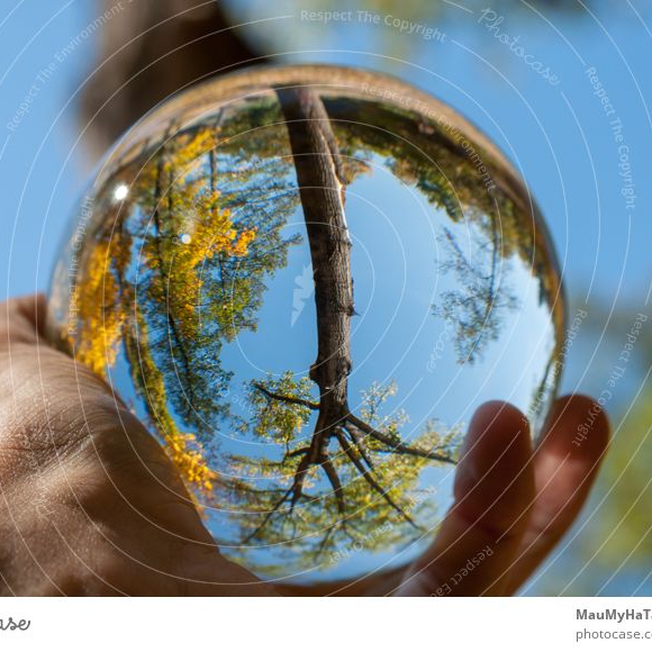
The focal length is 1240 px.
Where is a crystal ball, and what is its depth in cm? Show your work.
Position in the image: (314, 309)
Edge pixels: (206, 84), (422, 552)
Size in the image = √((422 - 206)² + (552 - 84)²) = 515 px
Physical size ≈ 9.0 cm
Depth = focal length × physical size / size in the image = 1240 × 9.0 / 515 = 21.7 cm
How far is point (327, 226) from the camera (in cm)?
20.8
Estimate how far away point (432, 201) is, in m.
0.217
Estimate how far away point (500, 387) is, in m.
0.221
